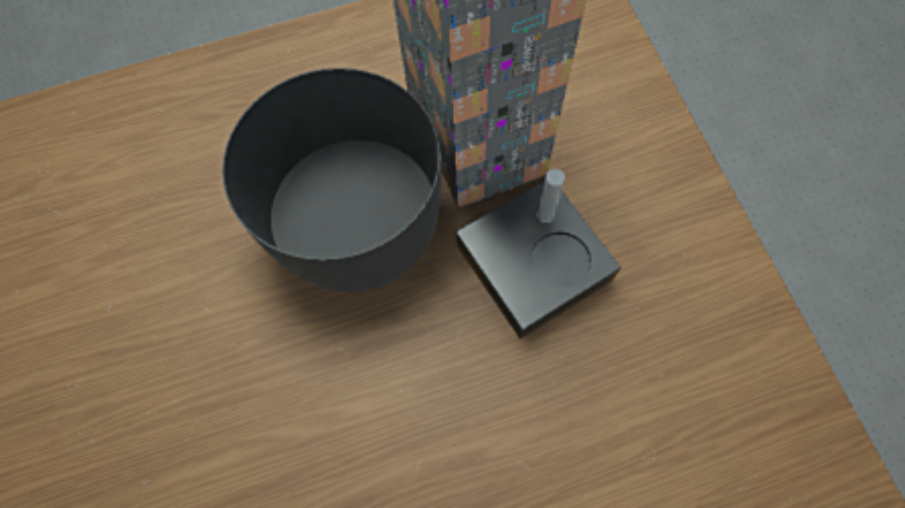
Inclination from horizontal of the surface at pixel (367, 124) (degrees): 83°
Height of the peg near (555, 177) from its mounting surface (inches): 2 inches
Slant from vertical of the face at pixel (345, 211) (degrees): 90°
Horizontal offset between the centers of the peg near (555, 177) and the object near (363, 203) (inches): 5 inches
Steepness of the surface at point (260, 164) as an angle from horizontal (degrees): 85°
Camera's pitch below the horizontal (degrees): 69°
